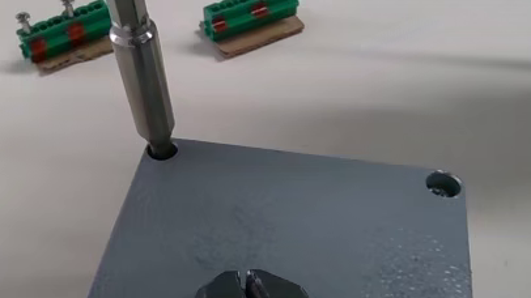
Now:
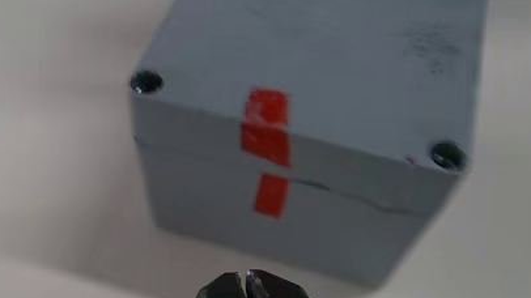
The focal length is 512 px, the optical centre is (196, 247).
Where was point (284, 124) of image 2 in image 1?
out of view
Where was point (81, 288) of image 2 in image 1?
out of view
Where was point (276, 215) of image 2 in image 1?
out of view
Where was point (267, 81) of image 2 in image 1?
out of view
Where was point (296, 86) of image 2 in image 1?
out of view
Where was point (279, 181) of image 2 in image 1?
out of view
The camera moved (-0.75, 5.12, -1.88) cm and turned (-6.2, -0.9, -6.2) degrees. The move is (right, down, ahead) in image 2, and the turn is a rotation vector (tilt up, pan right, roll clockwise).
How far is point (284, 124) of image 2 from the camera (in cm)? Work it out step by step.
Same point in image 1: out of view, so can't triangulate
Depth by eye ~ 10.6 cm
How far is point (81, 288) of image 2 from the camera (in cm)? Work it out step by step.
Same point in image 1: out of view, so can't triangulate
Depth by eye ~ 13.9 cm
